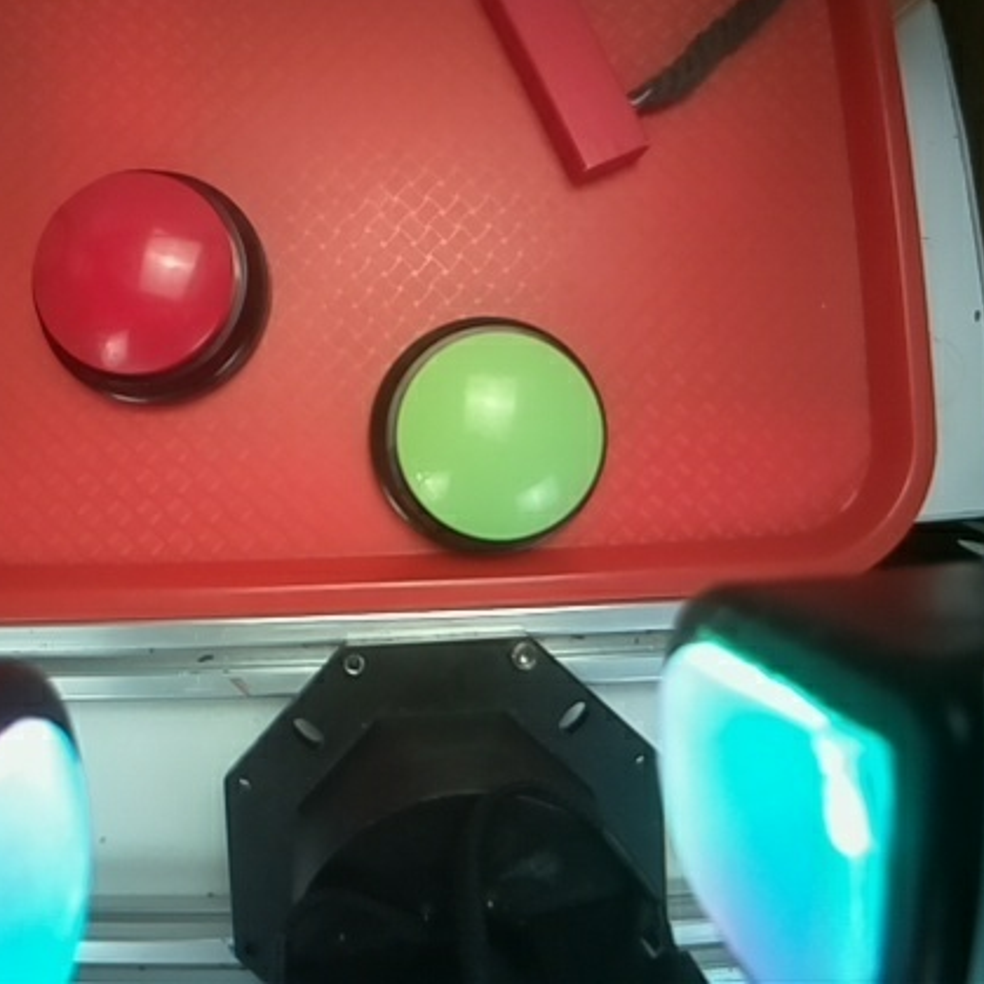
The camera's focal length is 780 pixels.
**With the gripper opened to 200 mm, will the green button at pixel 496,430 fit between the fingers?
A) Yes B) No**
A

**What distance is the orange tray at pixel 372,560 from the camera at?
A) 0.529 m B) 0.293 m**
B

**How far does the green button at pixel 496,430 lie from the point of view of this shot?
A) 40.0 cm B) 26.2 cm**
B

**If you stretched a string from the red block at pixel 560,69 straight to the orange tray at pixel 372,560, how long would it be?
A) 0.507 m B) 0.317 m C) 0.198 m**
C

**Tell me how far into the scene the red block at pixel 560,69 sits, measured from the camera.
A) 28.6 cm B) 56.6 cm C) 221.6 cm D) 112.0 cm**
A

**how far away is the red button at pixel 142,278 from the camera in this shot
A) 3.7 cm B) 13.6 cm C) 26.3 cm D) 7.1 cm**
C

